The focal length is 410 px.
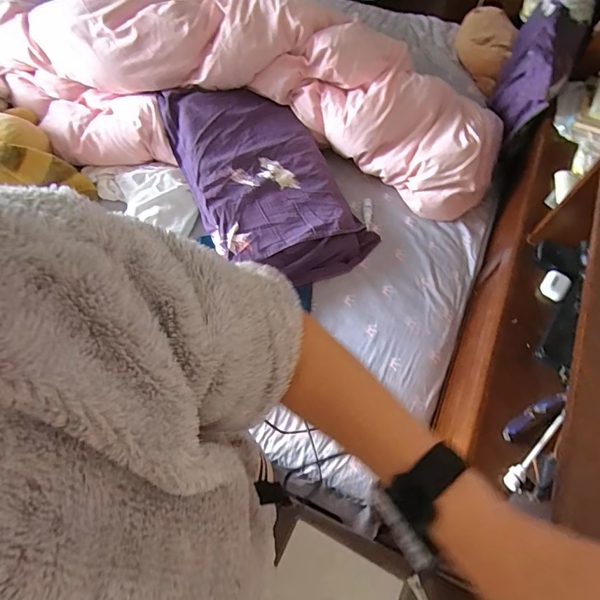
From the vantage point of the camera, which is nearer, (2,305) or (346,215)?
(2,305)

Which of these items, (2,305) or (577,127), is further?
(577,127)

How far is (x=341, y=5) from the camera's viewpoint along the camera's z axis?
4.901ft

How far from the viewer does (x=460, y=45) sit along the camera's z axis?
1.40m

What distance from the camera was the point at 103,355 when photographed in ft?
0.54

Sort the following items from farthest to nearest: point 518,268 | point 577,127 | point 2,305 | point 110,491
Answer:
1. point 577,127
2. point 518,268
3. point 110,491
4. point 2,305

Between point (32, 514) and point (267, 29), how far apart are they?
3.879 ft

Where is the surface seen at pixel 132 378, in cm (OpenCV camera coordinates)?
(-7.1, 3.3, 17.3)

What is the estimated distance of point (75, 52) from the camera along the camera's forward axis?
3.397ft

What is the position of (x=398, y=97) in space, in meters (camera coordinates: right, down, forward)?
(0.262, -0.541, 1.052)

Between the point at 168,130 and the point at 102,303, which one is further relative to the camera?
the point at 168,130

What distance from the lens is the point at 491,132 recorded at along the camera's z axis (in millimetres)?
1081

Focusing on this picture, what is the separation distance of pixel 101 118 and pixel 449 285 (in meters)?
1.04

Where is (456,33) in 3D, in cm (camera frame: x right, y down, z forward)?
(57.2, -97.5, 143.5)

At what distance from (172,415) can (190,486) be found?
0.05 m

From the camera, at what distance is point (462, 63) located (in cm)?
140.9

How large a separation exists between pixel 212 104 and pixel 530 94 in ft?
2.69

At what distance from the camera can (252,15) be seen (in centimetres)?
101.0

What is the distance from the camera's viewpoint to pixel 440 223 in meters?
1.14

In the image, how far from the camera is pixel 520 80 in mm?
1035

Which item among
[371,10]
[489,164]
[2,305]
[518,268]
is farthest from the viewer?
[371,10]

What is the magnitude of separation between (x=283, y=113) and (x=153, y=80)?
358mm

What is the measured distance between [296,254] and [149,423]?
33.35 inches
